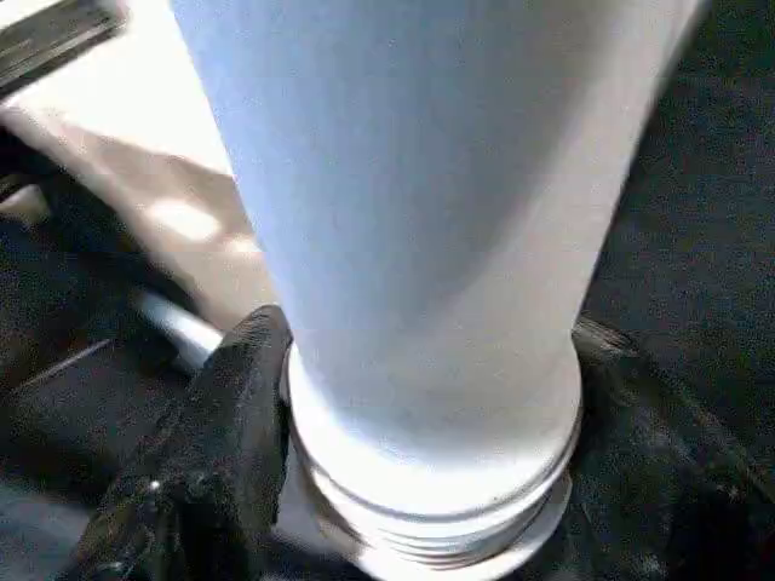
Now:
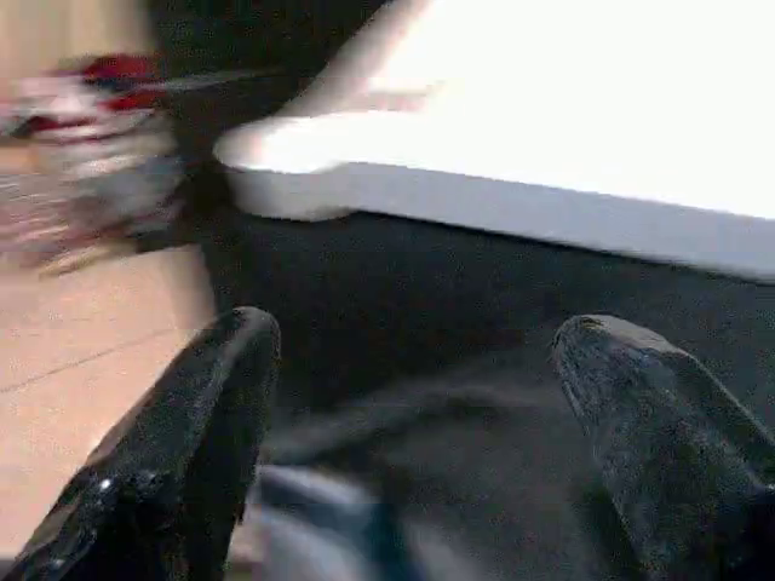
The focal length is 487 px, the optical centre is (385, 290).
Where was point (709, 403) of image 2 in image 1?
on the gripper
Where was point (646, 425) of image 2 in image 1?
on the gripper
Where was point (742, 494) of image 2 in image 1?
on the gripper
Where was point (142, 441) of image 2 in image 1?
on the gripper
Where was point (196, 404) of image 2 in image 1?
on the gripper
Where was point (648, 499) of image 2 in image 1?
on the gripper
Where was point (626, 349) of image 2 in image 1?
on the gripper
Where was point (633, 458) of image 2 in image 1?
on the gripper
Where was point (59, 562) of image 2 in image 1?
on the gripper
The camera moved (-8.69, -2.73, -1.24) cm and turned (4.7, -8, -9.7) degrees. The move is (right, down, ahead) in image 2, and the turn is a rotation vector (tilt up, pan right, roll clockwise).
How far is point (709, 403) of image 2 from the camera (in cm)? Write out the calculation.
In image 1: it moves with the camera, so can't triangulate
Depth ≈ 6.7 cm
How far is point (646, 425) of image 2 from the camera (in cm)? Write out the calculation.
In image 1: it moves with the camera, so can't triangulate
Depth ≈ 7.3 cm
